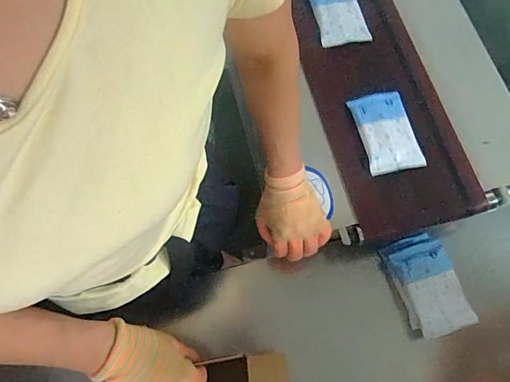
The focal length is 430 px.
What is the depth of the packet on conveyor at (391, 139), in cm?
69.9
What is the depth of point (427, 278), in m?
0.664
